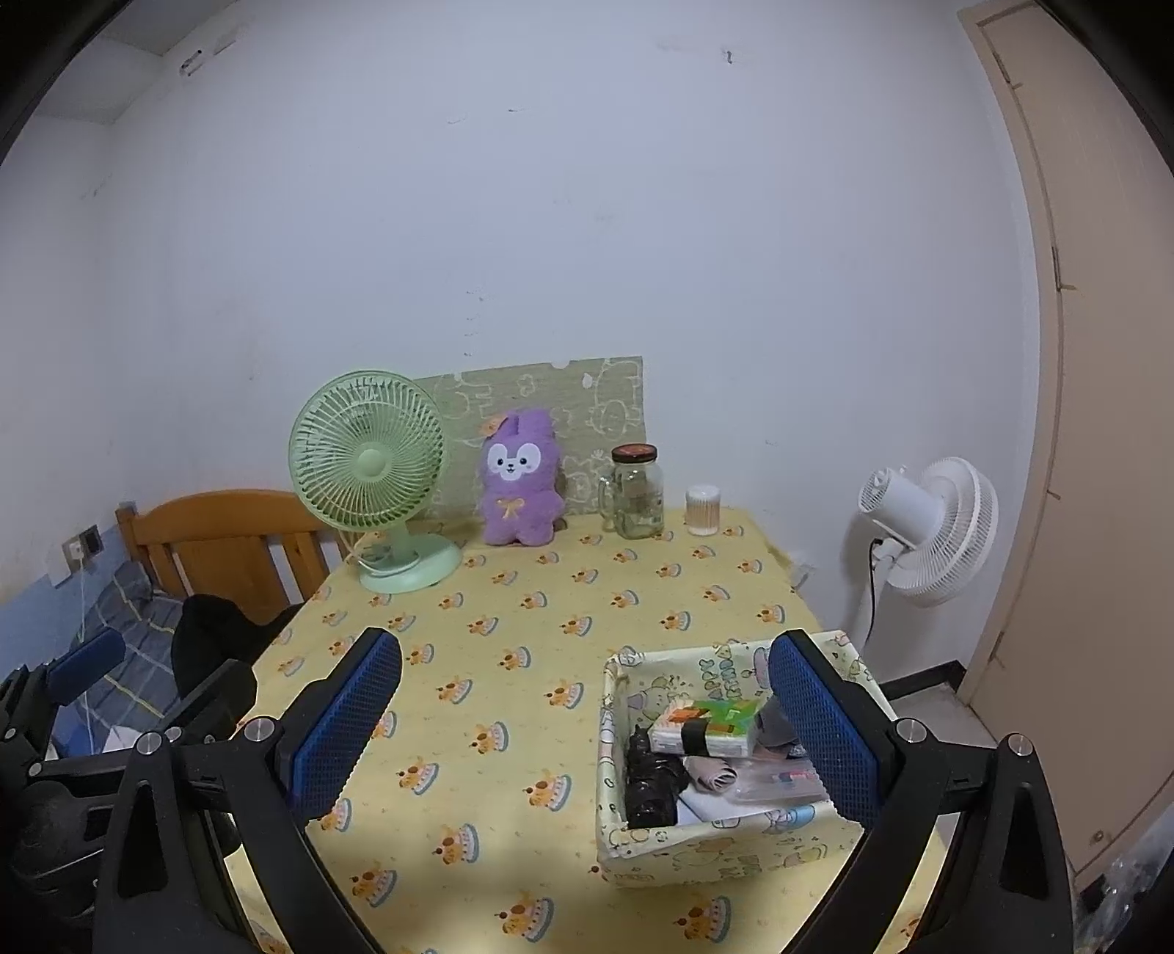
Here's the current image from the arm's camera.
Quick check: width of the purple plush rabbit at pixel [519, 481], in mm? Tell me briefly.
The purple plush rabbit at pixel [519, 481] measures 125 mm across.
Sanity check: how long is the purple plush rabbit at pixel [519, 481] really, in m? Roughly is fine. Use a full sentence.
In the real world, the longest dimension of the purple plush rabbit at pixel [519, 481] is about 0.22 m.
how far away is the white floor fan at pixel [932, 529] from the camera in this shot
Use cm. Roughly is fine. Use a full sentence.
The depth of the white floor fan at pixel [932, 529] is 62 cm.
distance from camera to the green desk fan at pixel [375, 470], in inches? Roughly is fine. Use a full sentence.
The camera is separated from the green desk fan at pixel [375, 470] by 20 in.
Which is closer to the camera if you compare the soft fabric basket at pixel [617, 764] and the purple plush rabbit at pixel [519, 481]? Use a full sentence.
Of the two, the soft fabric basket at pixel [617, 764] and the purple plush rabbit at pixel [519, 481], the one nearest the camera is the soft fabric basket.
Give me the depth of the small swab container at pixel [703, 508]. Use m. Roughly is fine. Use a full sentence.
The estimated depth of the small swab container at pixel [703, 508] from the camera is 0.70 m.
